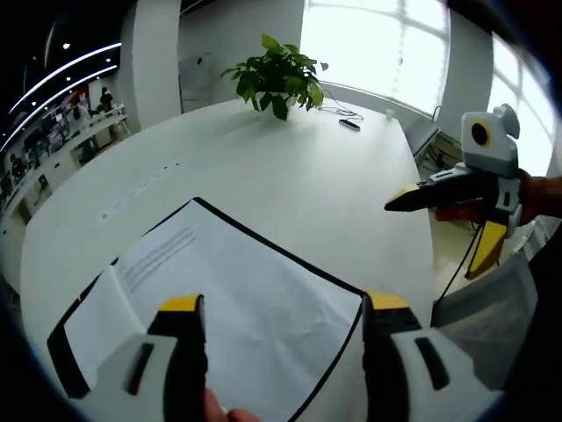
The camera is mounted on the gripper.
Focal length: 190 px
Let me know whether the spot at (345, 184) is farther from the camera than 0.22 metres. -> Yes.
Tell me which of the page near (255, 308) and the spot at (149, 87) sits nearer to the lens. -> The page near (255, 308).
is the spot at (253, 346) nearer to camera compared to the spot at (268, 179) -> Yes.
